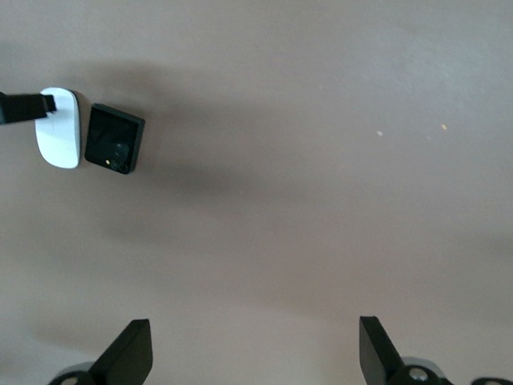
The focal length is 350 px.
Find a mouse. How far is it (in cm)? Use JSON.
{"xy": [58, 126], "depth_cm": 49.4}
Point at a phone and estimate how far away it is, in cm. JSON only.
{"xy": [113, 140], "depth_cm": 49.1}
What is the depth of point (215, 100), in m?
0.474
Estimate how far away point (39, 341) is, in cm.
63.5
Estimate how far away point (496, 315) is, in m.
0.521
